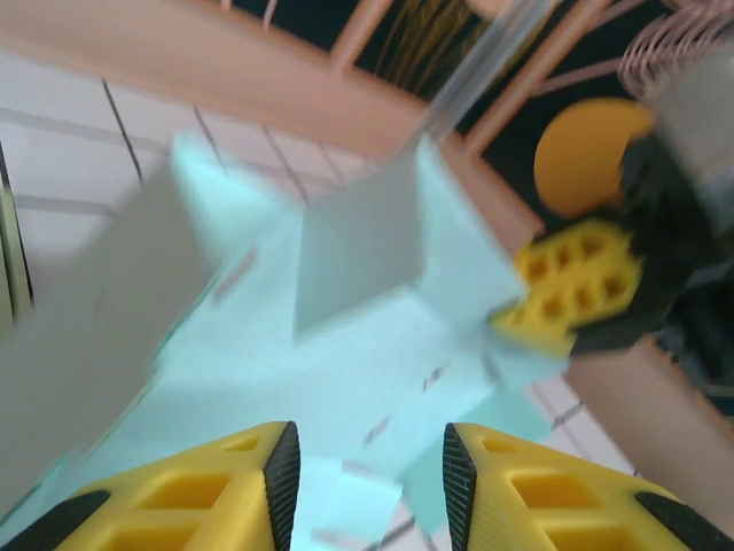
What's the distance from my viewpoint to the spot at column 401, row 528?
12.3 inches, roughly.
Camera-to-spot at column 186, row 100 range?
That's 21.3 inches.
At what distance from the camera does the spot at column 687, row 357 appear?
Depth: 7.8 inches.
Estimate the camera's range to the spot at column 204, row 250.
About 4.1 inches.
